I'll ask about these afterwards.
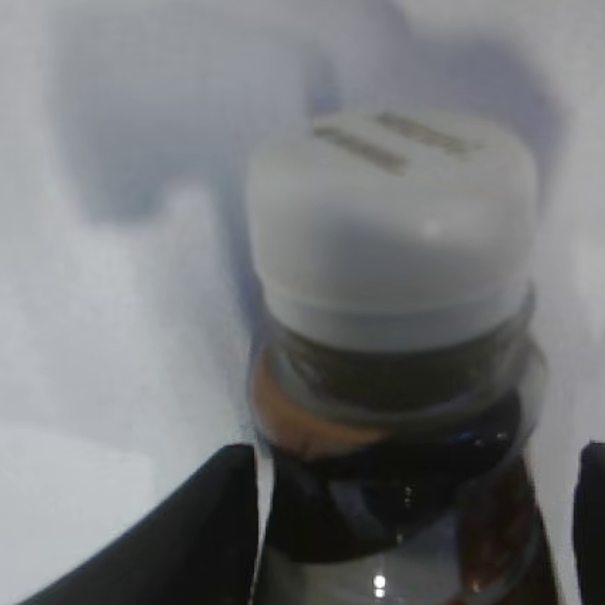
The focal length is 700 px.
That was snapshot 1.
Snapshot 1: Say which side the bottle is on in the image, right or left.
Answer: right
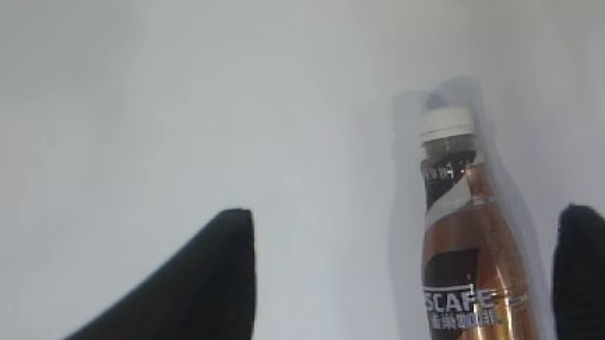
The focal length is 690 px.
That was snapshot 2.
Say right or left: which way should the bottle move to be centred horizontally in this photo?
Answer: left
